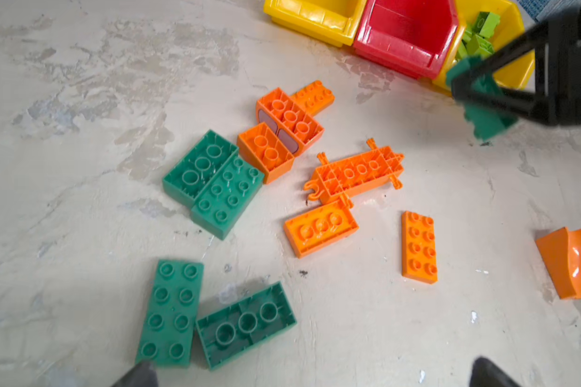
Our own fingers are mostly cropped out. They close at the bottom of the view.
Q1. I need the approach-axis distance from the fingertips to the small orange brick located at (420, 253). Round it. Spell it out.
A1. eighteen centimetres

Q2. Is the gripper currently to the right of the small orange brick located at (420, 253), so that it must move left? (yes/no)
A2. no

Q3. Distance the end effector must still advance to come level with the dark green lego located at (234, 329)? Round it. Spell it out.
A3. nine centimetres

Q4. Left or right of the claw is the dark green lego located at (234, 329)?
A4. left

